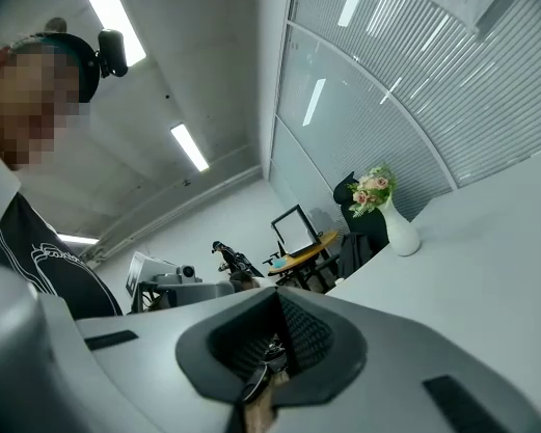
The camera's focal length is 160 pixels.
The estimated depth of the spot at pixel (347, 255) from the camera is 105 cm.
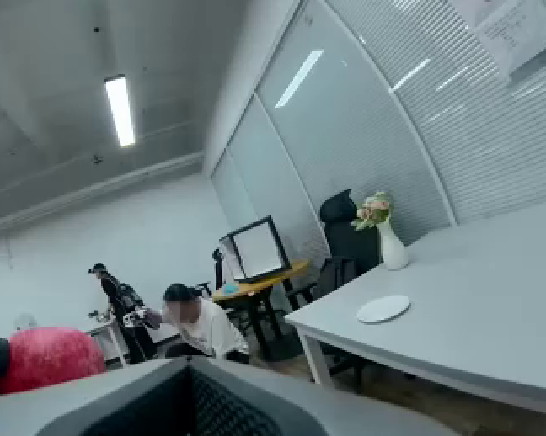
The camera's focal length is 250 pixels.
The estimated depth of the spot at pixel (359, 258) from the camera is 161 cm.
